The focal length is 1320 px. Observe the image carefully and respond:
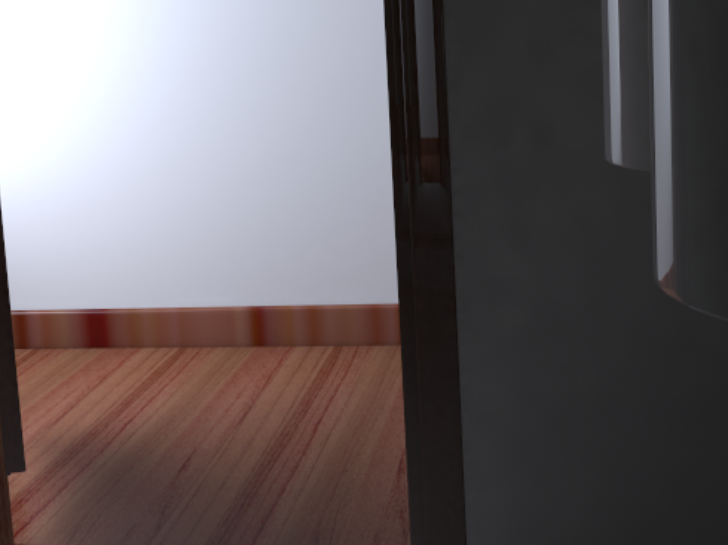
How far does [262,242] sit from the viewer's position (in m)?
3.56

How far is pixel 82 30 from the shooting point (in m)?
3.51

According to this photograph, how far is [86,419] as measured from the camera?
298 cm

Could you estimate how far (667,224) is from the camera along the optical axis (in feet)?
2.32

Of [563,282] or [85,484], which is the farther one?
[85,484]

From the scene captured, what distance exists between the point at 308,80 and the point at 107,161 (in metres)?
0.60

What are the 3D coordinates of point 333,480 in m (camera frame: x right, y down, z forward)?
(-0.06, 0.39, 2.52)

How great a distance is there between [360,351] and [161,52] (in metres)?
0.96

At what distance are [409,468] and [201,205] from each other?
1.68 m

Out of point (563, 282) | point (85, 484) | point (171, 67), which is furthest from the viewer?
point (171, 67)

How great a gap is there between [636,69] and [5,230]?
271 centimetres

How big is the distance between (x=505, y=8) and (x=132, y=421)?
1516mm

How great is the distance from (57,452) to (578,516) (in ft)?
4.11

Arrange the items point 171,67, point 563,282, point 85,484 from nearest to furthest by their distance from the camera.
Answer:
point 563,282
point 85,484
point 171,67

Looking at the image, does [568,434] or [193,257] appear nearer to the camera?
[568,434]

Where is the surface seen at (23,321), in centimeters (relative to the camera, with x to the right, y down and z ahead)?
(-97, 14, 367)

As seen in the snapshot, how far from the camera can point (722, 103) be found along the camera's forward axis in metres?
0.64

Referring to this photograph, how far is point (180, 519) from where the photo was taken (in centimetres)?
234

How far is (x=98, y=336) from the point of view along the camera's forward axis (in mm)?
3648

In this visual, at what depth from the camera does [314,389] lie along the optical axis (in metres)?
3.14

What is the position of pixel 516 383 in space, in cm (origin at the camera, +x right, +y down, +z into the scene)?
(21, 16, 191)

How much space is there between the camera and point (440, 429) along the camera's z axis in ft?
6.34

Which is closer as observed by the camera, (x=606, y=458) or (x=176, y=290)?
(x=606, y=458)
